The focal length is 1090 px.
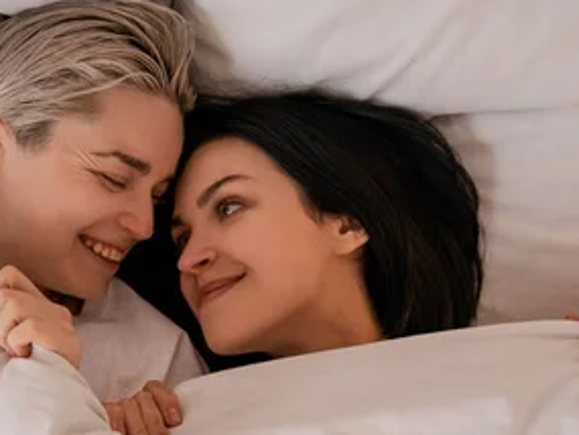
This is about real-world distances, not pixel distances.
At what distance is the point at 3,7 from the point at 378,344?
22.1 inches

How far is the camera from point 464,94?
1313 mm

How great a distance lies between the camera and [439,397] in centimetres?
105

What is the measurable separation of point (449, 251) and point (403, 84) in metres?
0.22

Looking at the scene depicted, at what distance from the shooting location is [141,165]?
4.18ft

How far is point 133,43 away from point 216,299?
0.32m

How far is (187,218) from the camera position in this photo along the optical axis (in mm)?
1340

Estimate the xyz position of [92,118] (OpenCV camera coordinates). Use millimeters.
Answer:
(-230, -116, 1259)

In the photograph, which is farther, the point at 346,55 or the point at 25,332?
the point at 346,55

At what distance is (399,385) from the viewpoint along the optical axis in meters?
1.08

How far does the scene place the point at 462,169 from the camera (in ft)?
4.51

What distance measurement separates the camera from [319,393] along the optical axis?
3.59 ft

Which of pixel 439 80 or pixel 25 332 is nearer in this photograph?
pixel 25 332

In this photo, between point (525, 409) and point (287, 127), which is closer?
point (525, 409)

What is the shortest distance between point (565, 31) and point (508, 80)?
0.08 m

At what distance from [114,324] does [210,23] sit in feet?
1.25

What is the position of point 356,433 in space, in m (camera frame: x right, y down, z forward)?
(0.06, 0.21, 1.04)

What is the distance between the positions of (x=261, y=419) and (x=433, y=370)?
0.18 meters

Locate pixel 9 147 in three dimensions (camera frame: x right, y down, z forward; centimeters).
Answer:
(-33, -8, 128)

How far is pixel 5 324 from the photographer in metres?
1.01

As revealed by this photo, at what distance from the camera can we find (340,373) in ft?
3.66
